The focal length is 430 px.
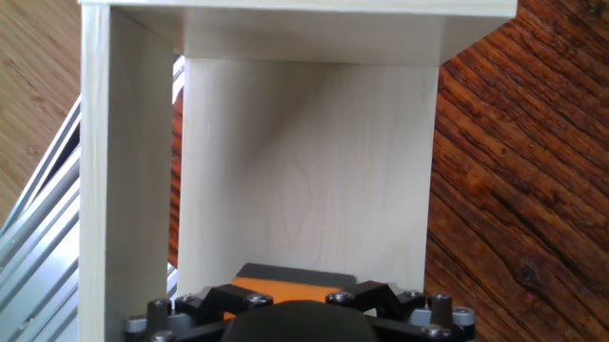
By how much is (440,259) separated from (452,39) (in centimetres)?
39.9

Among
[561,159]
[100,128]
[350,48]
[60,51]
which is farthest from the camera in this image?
[60,51]

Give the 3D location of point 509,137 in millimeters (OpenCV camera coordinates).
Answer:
(251, -37, 536)

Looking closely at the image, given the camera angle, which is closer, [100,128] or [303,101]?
[100,128]

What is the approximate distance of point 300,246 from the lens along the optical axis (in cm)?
29.8

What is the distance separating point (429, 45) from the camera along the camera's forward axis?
8.72 inches

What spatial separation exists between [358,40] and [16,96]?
162.3cm

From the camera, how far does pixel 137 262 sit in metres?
0.224

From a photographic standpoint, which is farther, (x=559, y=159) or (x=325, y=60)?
(x=559, y=159)

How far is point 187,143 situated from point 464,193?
376 millimetres

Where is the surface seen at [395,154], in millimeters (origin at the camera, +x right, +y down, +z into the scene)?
(59, -9, 289)

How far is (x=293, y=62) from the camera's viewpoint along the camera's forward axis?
29.0cm

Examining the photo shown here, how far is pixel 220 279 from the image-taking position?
0.995ft

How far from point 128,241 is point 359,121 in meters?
0.160

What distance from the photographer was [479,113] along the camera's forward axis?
1.756ft

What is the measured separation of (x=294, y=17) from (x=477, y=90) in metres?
0.412

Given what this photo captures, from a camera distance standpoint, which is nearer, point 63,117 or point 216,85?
point 216,85

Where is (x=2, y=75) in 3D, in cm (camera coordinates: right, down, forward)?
(-104.0, -31.3, 146.6)

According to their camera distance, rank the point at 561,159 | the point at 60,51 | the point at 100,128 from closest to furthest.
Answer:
the point at 100,128, the point at 561,159, the point at 60,51

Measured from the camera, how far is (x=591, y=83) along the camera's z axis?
525 millimetres

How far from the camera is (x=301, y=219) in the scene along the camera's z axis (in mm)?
297

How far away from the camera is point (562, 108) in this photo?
1.741 ft

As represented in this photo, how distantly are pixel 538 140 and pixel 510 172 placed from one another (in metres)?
0.052
